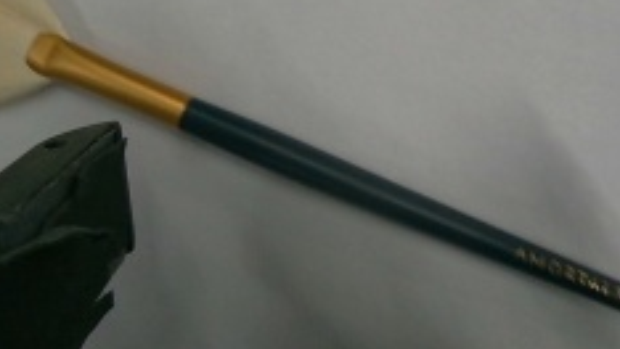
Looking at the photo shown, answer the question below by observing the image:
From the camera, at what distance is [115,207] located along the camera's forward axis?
9.0 cm

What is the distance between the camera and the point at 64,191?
0.251 feet

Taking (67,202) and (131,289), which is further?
(131,289)

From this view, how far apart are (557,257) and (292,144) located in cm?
5.9

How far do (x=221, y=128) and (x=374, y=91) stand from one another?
0.033 metres

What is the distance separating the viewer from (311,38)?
4.84 inches

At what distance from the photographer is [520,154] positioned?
12.0cm

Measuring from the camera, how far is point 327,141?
123 mm

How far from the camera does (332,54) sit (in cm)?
12.3

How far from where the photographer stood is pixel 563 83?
119mm

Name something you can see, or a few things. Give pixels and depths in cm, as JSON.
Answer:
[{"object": "fan brush", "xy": [340, 175], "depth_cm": 11.7}]

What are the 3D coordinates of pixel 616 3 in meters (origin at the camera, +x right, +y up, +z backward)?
(0.067, 0.037, -0.119)

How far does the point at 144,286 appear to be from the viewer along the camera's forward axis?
125 millimetres

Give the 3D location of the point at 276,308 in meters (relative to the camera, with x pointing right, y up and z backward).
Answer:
(-0.007, -0.027, -0.123)

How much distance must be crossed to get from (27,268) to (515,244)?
0.087m

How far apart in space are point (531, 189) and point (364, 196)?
3.6 centimetres

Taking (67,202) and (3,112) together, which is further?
(3,112)
